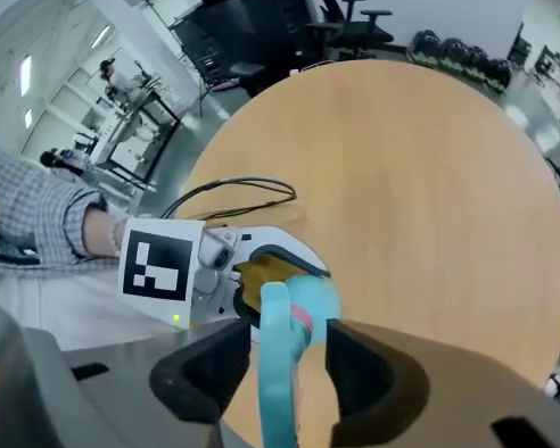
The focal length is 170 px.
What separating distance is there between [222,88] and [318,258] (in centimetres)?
246.3

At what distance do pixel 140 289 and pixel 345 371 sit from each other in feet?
0.50

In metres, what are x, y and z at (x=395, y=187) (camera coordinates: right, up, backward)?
(0.198, 0.067, -0.264)

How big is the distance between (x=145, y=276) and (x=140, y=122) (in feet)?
8.66

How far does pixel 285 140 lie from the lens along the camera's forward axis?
13.81 inches

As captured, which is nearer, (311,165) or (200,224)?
(200,224)

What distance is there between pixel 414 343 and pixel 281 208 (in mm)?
274

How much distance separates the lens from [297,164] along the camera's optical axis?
325 mm

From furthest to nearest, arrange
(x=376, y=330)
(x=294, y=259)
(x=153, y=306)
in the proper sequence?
(x=294, y=259)
(x=153, y=306)
(x=376, y=330)

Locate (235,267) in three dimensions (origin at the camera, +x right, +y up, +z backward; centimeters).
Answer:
(-4.5, -4.4, -16.7)

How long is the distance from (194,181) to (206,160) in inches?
2.37

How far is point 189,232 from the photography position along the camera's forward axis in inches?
4.93

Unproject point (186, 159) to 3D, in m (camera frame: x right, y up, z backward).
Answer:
(-0.971, 0.681, -1.636)

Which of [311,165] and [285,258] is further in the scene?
[311,165]

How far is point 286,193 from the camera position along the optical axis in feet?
1.04

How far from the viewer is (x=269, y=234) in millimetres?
183

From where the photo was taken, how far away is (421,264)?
0.22 metres

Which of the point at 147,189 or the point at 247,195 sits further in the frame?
the point at 147,189

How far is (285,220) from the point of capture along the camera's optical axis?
0.30 m

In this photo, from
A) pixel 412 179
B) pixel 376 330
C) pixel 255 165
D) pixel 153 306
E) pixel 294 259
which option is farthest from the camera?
pixel 255 165

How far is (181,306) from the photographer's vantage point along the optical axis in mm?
116

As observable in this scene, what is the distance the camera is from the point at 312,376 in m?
0.20

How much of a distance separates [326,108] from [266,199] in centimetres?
25.1
